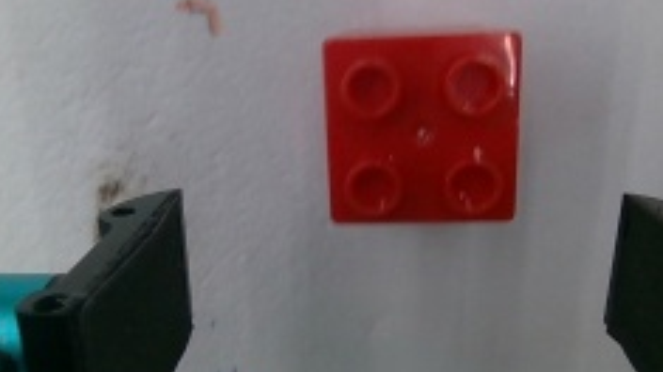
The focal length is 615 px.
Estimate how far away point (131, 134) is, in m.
0.147
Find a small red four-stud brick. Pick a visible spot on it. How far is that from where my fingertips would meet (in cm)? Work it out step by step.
Where the fingertips would meet: pixel (390, 241), depth ≈ 11.4 cm
Small red four-stud brick: pixel (421, 125), depth ≈ 9.8 cm
Forward = object depth − fingertip depth = 9.8 − 11.4 = -1.6 cm
Right of the fingertips ≈ 0.4 cm
Down from the fingertips ≈ -1.9 cm
Total distance = √(forward² + right² + down²) = √((-1.6)² + 0.4² + (-1.9)²) = 2.5 cm
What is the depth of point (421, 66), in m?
0.096
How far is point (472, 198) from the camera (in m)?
0.101
